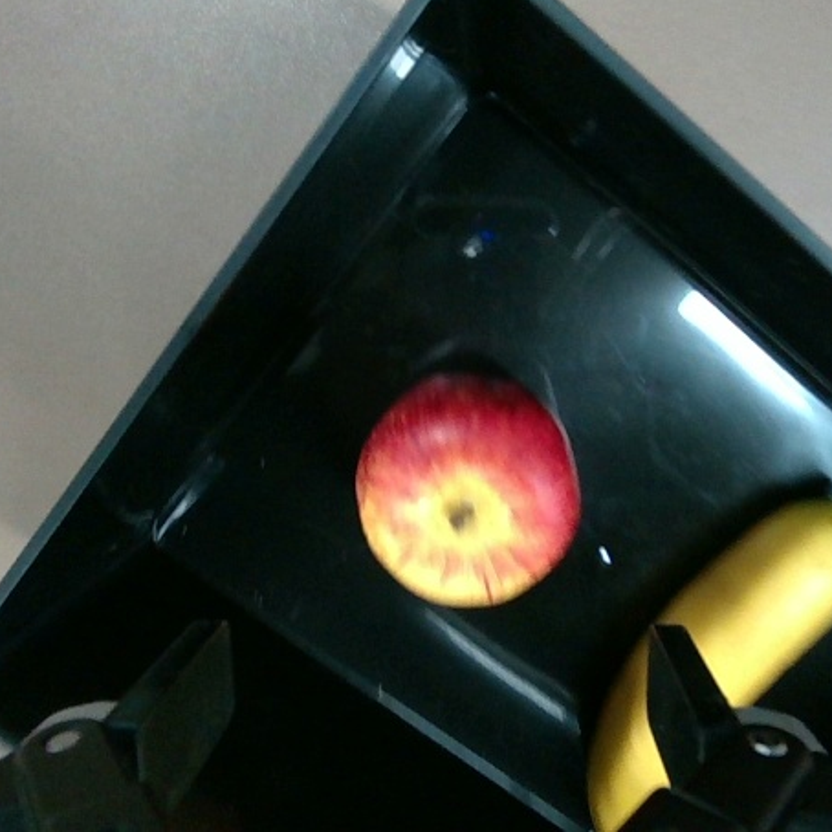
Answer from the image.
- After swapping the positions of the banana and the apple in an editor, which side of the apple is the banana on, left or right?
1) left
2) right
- 1
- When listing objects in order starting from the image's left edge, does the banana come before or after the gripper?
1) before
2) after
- 2
